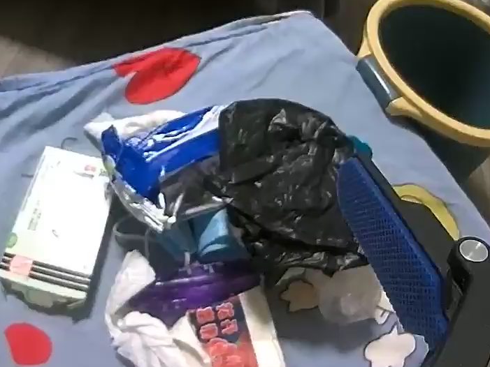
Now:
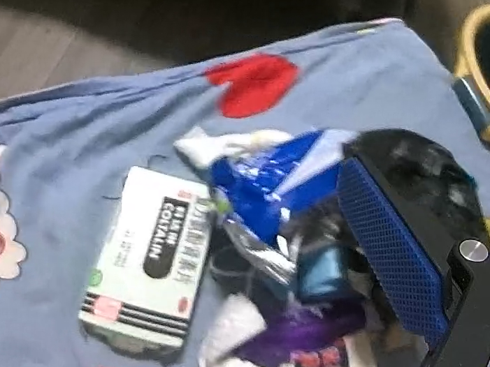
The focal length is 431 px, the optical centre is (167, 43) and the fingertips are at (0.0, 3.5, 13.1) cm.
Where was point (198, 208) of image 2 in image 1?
[101, 180]
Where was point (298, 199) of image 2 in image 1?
[174, 160]
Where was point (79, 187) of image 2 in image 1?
[1, 167]
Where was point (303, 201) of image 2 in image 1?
[181, 163]
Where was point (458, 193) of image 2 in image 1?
[342, 156]
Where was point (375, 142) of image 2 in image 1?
[252, 110]
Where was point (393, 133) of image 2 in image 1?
[271, 102]
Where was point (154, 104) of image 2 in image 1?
[67, 94]
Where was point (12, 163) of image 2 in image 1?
out of view
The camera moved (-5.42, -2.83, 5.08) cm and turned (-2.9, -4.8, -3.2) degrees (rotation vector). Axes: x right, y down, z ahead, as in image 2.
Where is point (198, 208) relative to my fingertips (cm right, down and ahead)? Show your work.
Same point in image 1: (101, 180)
Lens distortion: too large to triangulate
Estimated depth ≈ 30.1 cm
Right of the camera ≈ 2.3 cm
Down from the camera ≈ 12.3 cm
From the fingertips = (right, down, depth) − fingertips = (2.3, 12.3, 30.1) − (0.0, 3.5, 13.1) = (2.3, 8.8, 17.0) cm
Would closing now pinch that exact spot? no
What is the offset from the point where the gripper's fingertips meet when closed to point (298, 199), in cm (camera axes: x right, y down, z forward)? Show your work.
Same point in image 1: (174, 160)
Lens distortion: too large to triangulate
Estimated depth ≈ 24.2 cm
Right of the camera ≈ 8.0 cm
Down from the camera ≈ 9.5 cm
From the fingertips = (right, down, depth) − fingertips = (8.0, 9.5, 24.2) − (0.0, 3.5, 13.1) = (8.0, 6.0, 11.1) cm
Would closing now pinch that exact spot? no
